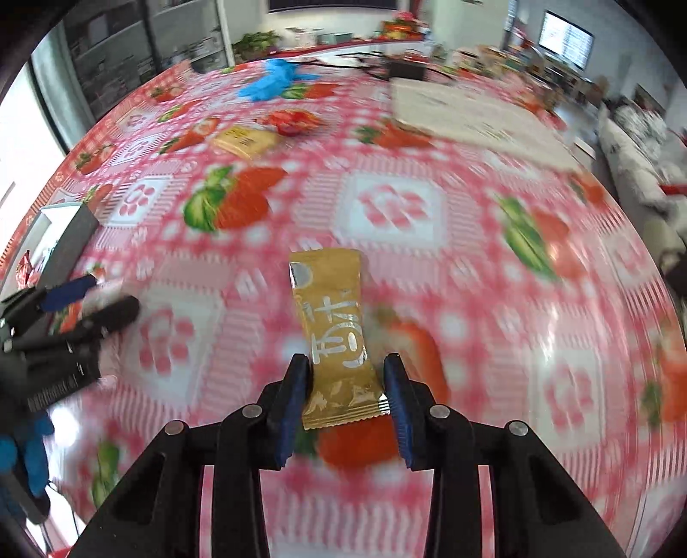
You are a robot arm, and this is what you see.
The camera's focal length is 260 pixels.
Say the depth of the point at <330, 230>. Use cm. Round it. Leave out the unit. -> 16
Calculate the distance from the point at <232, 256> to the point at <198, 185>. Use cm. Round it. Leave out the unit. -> 10
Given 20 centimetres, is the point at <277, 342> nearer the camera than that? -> Yep
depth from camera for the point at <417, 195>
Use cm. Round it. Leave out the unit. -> 18
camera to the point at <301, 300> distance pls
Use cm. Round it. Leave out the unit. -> 13
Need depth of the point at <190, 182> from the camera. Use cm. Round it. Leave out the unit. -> 20
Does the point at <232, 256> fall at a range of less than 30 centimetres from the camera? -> Yep
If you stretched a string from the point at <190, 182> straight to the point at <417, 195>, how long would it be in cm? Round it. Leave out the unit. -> 20
